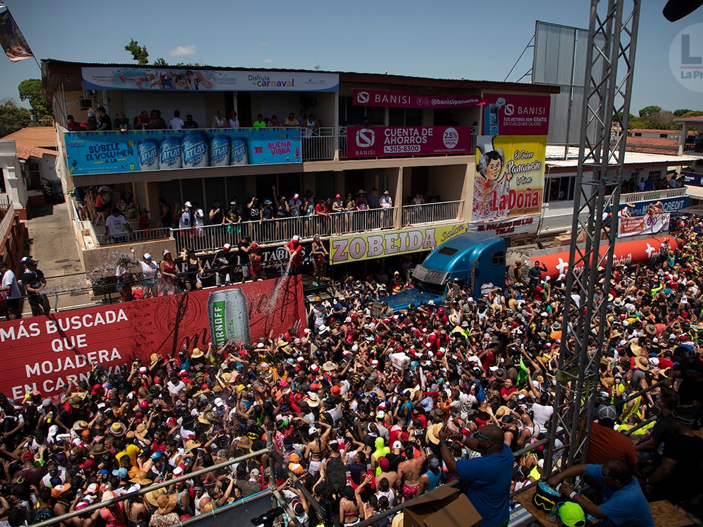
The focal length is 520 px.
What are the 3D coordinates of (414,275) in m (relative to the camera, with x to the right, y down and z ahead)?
(2.10, 0.40, 17.32)

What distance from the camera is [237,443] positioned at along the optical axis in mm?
8520

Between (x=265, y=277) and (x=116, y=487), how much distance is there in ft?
28.0

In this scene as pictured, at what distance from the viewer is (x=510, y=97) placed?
21.2 metres

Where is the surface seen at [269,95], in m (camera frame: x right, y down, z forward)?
(-2.87, -5.92, 18.50)

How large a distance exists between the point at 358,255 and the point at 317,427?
9.60 metres

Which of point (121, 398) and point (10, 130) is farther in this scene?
point (10, 130)

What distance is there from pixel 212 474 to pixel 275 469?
98 centimetres

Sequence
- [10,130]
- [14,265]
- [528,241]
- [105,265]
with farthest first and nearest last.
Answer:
[10,130], [528,241], [14,265], [105,265]

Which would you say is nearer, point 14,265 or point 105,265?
point 105,265

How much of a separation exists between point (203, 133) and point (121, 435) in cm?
939

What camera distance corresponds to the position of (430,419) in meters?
9.22

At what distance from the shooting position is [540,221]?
23659mm

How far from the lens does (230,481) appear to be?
753 cm

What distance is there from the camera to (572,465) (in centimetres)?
621

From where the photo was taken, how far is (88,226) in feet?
54.9

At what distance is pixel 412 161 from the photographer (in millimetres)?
19410

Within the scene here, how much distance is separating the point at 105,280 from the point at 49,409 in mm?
4095

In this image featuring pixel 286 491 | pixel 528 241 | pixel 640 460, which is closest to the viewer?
pixel 640 460

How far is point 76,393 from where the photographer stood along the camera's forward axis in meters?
11.0

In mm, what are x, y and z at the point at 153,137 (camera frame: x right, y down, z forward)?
(-5517, -3527, 14804)

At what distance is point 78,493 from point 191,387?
3.47 metres

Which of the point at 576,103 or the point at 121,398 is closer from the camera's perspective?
the point at 121,398
